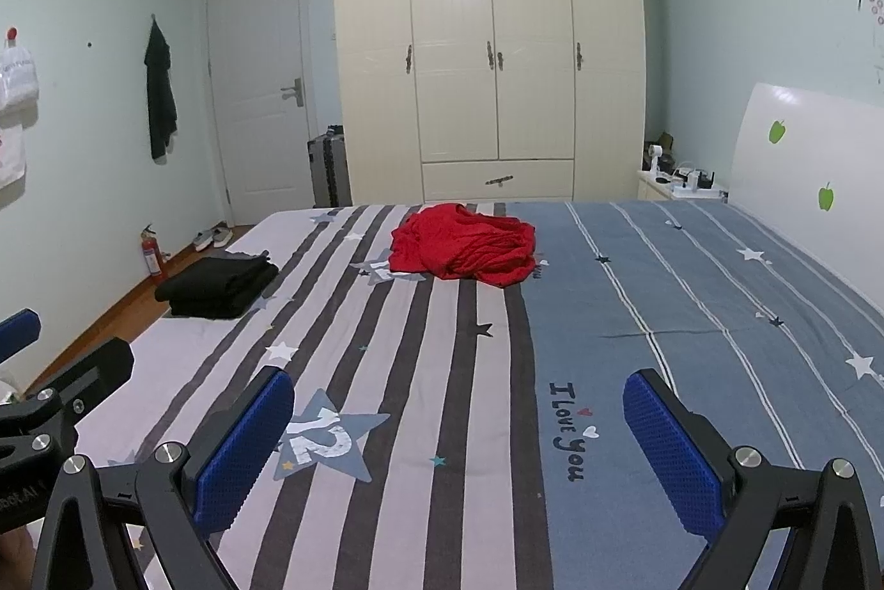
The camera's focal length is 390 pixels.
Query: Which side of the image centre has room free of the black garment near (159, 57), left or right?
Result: right
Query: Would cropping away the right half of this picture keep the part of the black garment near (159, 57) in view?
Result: yes
